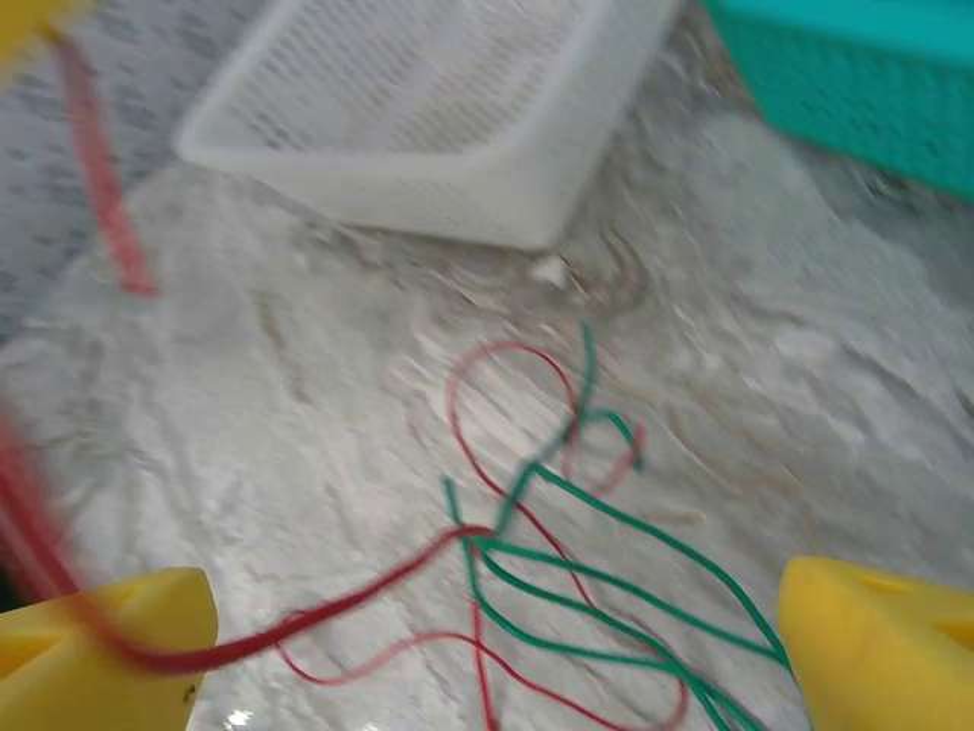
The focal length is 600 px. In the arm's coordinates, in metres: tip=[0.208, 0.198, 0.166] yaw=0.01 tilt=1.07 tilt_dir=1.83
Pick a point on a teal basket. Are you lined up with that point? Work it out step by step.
Teal basket: pixel (868, 79)
Going straight down, the gripper lands at: (675, 677)
Error right in the image: about 0.117 m
Error up in the image: about 0.180 m
Image right, in the arm's axes = (cos(yaw), sin(yaw)) = (cos(0.01), sin(0.01)) = (1.000, 0.010)
Image up, in the arm's axes = (-sin(yaw), cos(yaw)) = (-0.010, 1.000)
Move = error right * image right + error up * image up = 0.117 * (1.000, 0.010) + 0.180 * (-0.010, 1.000) = (0.115, 0.181) m
New position = tip + move = (0.208, 0.198) + (0.115, 0.181) = (0.323, 0.379) m
Length of the move = sqrt(0.115^2 + 0.181^2) = 0.214 m
Lined up (within 0.02 m)? 0.214 >= 0.02, so no
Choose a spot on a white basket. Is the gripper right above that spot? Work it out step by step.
White basket: pixel (437, 118)
Going straight down, the gripper lands at: (675, 677)
Error right in the image: about -0.098 m
Error up in the image: about 0.366 m
Image right, in the arm's axes = (cos(yaw), sin(yaw)) = (cos(0.01), sin(0.01)) = (1.000, 0.010)
Image up, in the arm's axes = (-sin(yaw), cos(yaw)) = (-0.010, 1.000)
Move = error right * image right + error up * image up = -0.098 * (1.000, 0.010) + 0.366 * (-0.010, 1.000) = (-0.102, 0.365) m
New position = tip + move = (0.208, 0.198) + (-0.102, 0.365) = (0.106, 0.563) m
Length of the move = sqrt((-0.102)^2 + 0.365^2) = 0.379 m
Lined up (within 0.02 m)? 0.379 >= 0.02, so no
